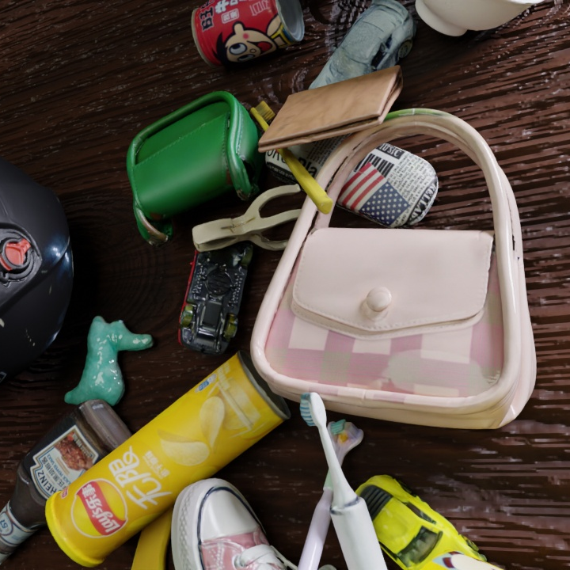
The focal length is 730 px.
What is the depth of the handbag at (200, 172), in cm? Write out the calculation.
Edges: (132, 197), (258, 134)
Physical span ~ 13.1 cm
Span in the image = sqrt((258 - 132)**2 + (197 - 134)**2) = 141 px
Distance = focal length * physical span / span in the image = 730 * 13.1 / 141 = 67.8 cm
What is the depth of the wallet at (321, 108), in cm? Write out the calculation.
Edges: (263, 133), (398, 96)
Physical span ~ 11.3 cm
Span in the image = sqrt((398 - 263)**2 + (133 - 96)**2) = 140 px
Distance = focal length * physical span / span in the image = 730 * 11.3 / 140 = 58.9 cm
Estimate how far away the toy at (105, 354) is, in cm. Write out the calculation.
Edges: (101, 316), (69, 404)
Physical span ~ 9.1 cm
Span in the image = sqrt((101 - 69)**2 + (404 - 316)**2) = 94 px
Distance = focal length * physical span / span in the image = 730 * 9.1 / 94 = 70.7 cm
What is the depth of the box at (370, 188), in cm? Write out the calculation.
Edges: (266, 152), (422, 220)
Physical span ~ 14.7 cm
Span in the image = sqrt((422 - 266)**2 + (220 - 152)**2) = 170 px
Distance = focal length * physical span / span in the image = 730 * 14.7 / 170 = 63.1 cm
